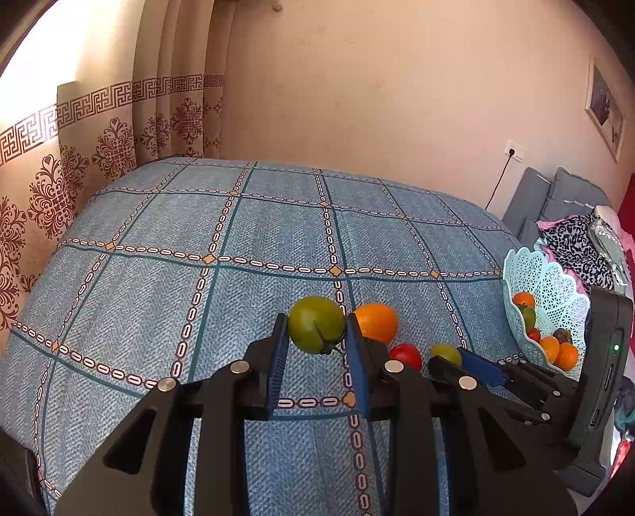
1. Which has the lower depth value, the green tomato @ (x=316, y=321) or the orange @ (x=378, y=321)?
The green tomato.
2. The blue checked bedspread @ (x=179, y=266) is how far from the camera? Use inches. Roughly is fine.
8 in.
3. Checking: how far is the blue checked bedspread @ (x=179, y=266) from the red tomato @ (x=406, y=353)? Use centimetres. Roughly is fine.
22 cm.
